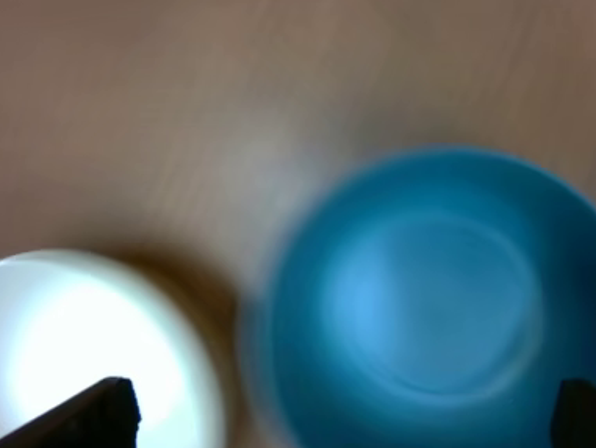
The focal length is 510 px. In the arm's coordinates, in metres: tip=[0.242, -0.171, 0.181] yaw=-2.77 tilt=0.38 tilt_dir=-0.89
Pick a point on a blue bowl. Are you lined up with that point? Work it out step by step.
Blue bowl: at (454, 296)
Going straight down, the gripper lands at: (379, 263)
Error right in the image ≈ 0.042 m
Error up in the image ≈ -0.017 m
Image right, in the arm's axes = (cos(yaw), sin(yaw)) = (cos(-2.77), sin(-2.77)) = (-0.932, -0.363)
Image up, in the arm's axes = (-sin(yaw), cos(yaw)) = (0.363, -0.932)
Move = error right * image right + error up * image up = 0.042 * (-0.932, -0.363) + (-0.017) * (0.363, -0.932) = (-0.045, 0.001) m
Goal = tip + move = (0.242, -0.171) + (-0.045, 0.001) = (0.197, -0.170) m
Length of the move = sqrt((-0.045)^2 + 0.001^2) = 0.045 m
Lined up (within 0.02 m)? 0.045 >= 0.02, so no
